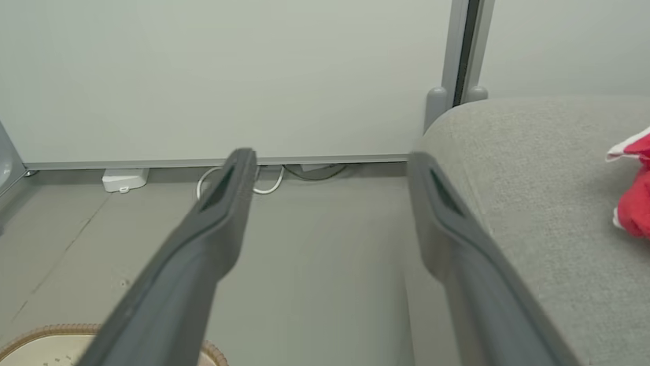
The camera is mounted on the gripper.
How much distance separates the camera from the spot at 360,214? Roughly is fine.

~81 cm

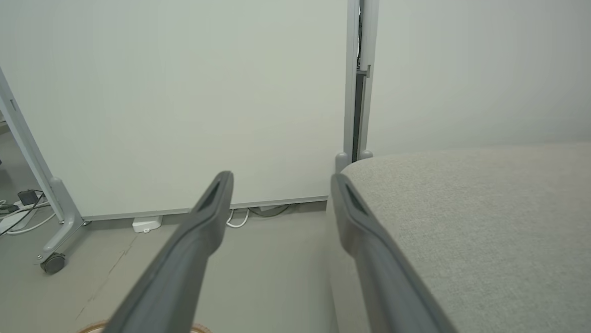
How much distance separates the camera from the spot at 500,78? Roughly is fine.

~70 cm

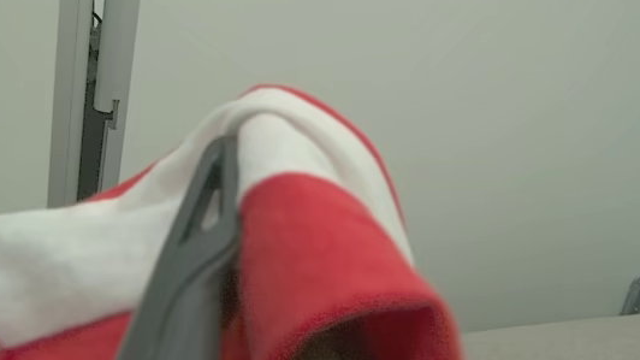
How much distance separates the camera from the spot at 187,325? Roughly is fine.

~7 cm

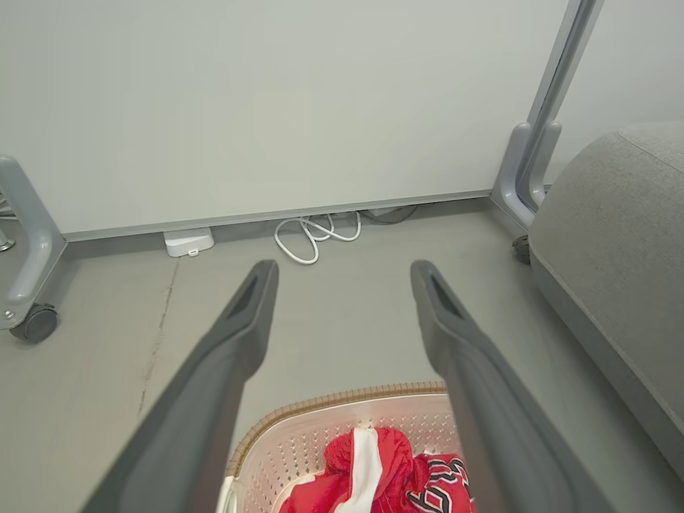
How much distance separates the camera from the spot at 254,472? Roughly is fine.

~34 cm

